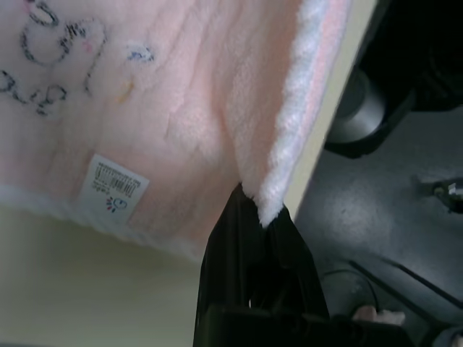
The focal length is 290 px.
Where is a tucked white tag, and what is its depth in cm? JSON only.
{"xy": [111, 191], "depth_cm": 16.2}
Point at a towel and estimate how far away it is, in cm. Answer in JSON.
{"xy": [143, 106], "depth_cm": 15.5}
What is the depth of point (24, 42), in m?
0.135
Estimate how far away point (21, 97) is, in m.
0.141
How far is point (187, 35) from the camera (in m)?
0.152
